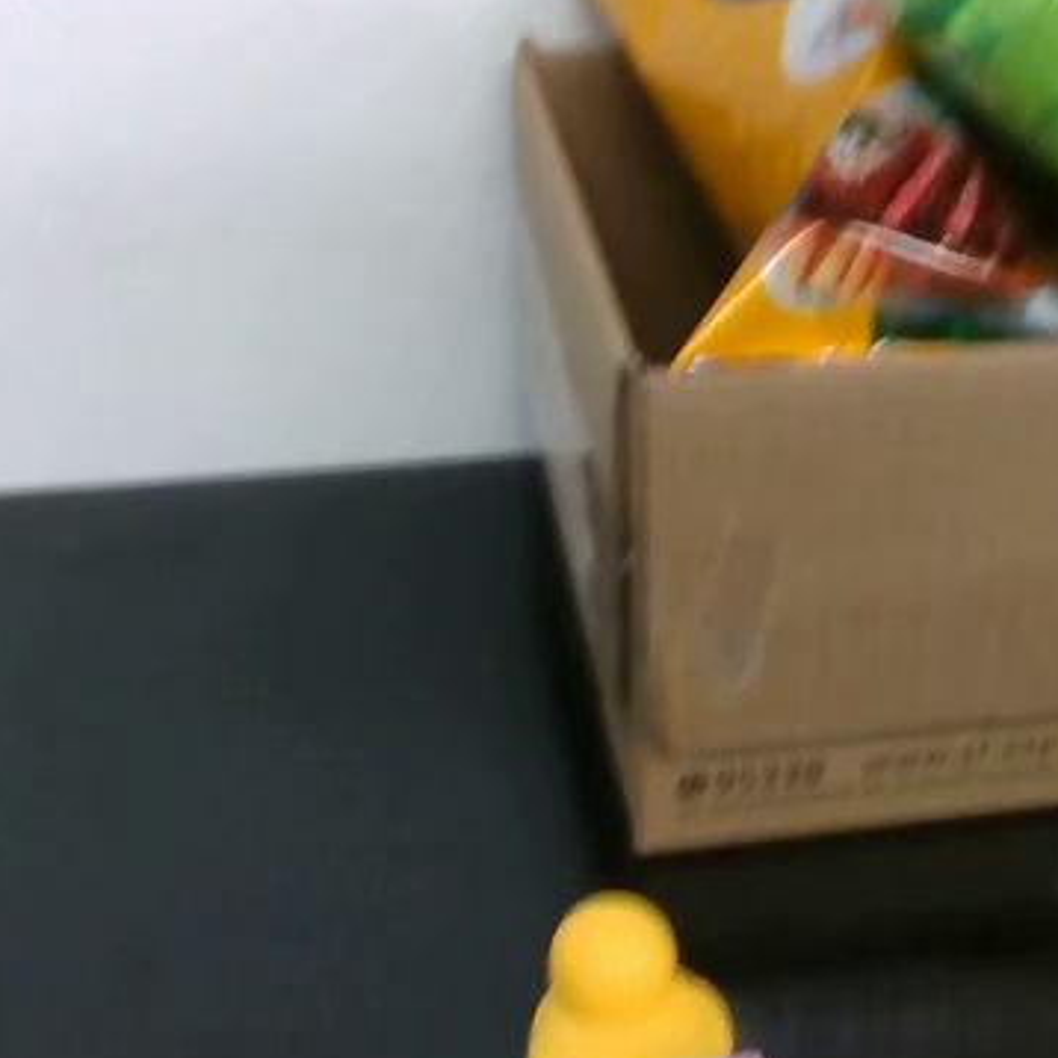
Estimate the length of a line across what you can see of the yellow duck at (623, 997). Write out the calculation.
True size ~ 4.1 cm
Edges: (527, 1056), (678, 964)
Apparent size = sqrt((678 - 527)**2 + (1056 - 964)**2) = 177 px
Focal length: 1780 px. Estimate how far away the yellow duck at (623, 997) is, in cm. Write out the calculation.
Distance = focal length * true size / apparent size = 1780 * 4.1 / 177 = 41.2 cm
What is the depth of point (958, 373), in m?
0.40
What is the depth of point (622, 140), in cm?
55.0
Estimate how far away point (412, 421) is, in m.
0.63
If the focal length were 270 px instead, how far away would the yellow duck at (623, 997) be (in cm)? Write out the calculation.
Distance = focal length * true size / apparent size = 270 * 4.1 / 177 = 6.3 cm
